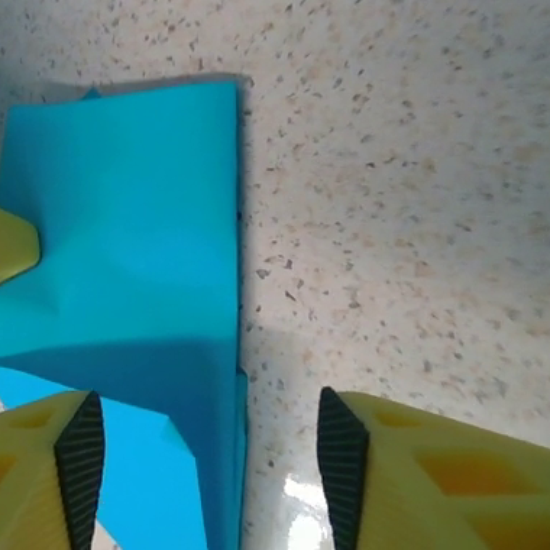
Depth estimate for the blue paper at (122,180), please.
Answer: 0.207 meters
How far sideways must you move the gripper to be aligned with the blue paper at (122,180)?
Answer: 0.031 meters left
